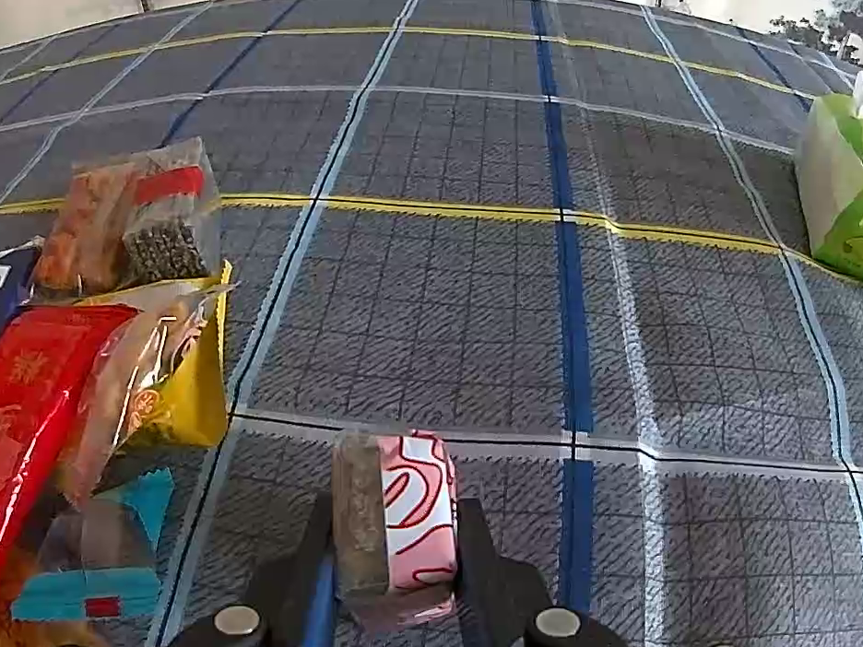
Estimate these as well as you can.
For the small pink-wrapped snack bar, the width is 23 mm.
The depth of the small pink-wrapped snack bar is 105 mm.
